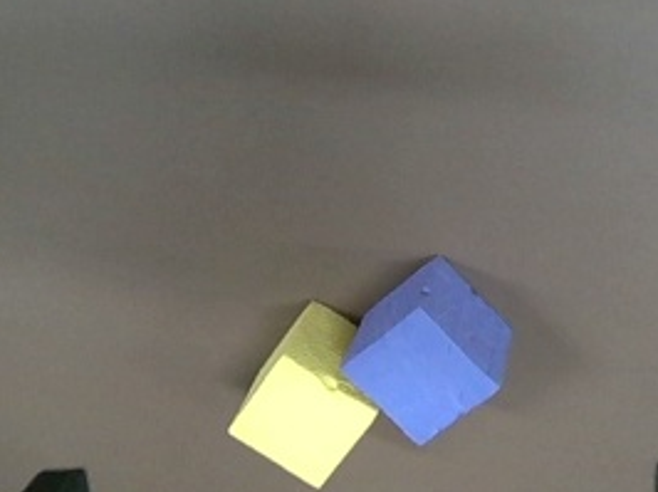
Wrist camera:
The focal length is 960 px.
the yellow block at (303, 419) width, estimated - 0.062m
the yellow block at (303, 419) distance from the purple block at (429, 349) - 0.083m
